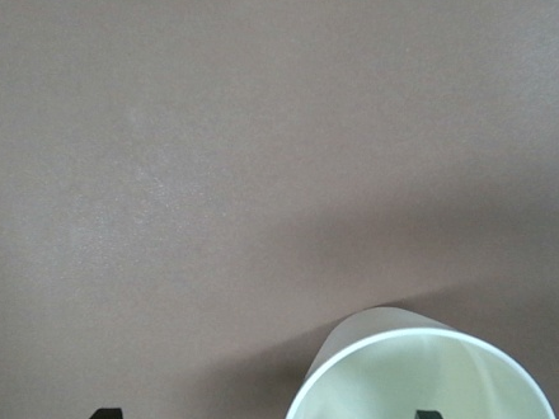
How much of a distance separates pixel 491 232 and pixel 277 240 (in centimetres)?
9.1

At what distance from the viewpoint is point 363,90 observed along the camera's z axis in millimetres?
210

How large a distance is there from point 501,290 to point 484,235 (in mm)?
25

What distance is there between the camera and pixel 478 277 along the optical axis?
0.671 ft

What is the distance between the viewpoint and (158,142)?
0.22m

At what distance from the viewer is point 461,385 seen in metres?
0.19

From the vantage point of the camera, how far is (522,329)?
20.3 centimetres

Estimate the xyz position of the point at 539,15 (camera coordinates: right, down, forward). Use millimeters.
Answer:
(107, -79, 204)

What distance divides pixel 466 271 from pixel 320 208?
0.07 meters

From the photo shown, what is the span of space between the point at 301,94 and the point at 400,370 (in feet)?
0.41

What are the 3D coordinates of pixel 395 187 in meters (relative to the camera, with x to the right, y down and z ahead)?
(0.049, -0.009, 0.208)

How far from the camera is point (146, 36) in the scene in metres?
0.22

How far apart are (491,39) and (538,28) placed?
19 millimetres

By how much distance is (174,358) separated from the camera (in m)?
0.22

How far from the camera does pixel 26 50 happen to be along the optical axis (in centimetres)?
22.2

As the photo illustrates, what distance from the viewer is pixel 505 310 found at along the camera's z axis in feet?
0.67

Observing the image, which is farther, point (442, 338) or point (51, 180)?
point (51, 180)

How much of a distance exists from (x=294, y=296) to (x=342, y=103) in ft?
0.28

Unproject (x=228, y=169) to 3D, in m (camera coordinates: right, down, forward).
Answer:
(-0.022, -0.017, 0.214)
